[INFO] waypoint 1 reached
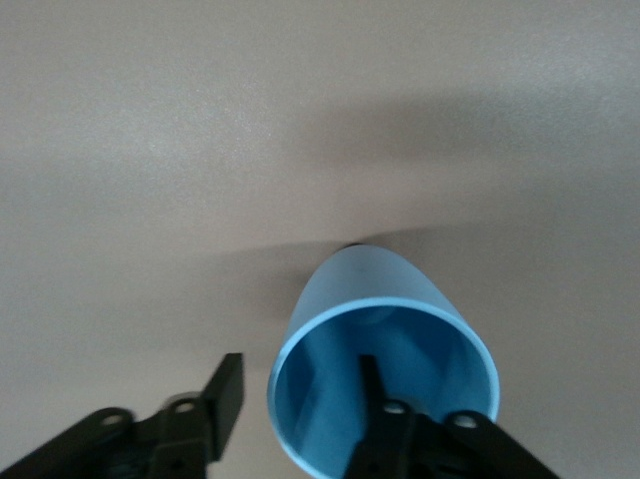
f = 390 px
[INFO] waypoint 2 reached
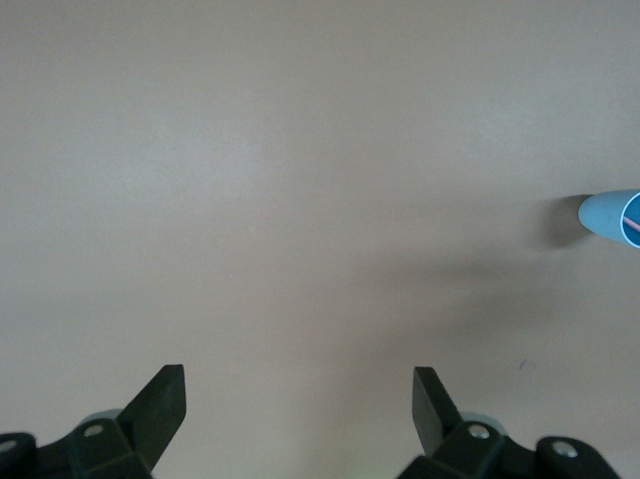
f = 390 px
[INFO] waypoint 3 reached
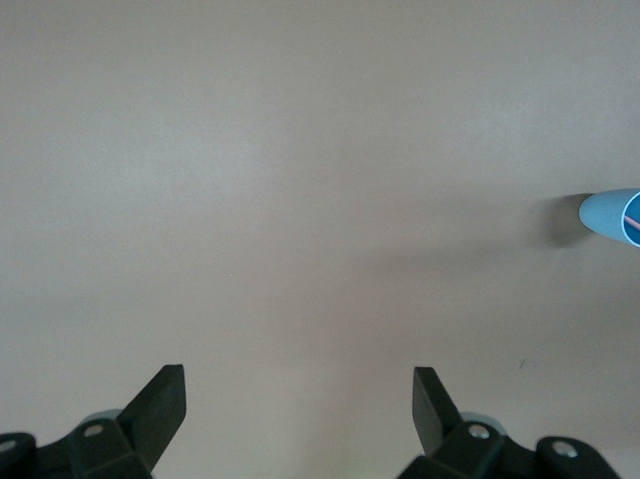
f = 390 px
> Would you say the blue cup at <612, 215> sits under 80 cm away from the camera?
yes
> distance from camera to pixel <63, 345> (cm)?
62.6 cm
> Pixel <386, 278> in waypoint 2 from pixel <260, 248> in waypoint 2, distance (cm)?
20.2 cm
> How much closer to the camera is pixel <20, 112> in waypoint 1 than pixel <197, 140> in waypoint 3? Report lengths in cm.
37.5 cm
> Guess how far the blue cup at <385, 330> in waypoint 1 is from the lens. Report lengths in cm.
21.2 cm
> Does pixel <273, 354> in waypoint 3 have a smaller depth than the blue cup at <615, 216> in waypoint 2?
no
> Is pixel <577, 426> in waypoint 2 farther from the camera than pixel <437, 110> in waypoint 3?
yes
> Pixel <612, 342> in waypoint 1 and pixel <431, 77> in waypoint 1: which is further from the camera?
pixel <612, 342> in waypoint 1
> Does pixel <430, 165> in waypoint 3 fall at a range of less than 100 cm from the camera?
yes
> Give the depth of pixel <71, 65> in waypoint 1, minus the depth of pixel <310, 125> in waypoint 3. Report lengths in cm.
-37.8 cm
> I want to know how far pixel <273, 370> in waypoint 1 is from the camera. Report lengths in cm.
12.0 cm
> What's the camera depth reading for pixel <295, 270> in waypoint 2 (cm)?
60.6 cm
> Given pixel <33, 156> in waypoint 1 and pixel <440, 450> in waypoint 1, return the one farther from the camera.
pixel <33, 156> in waypoint 1
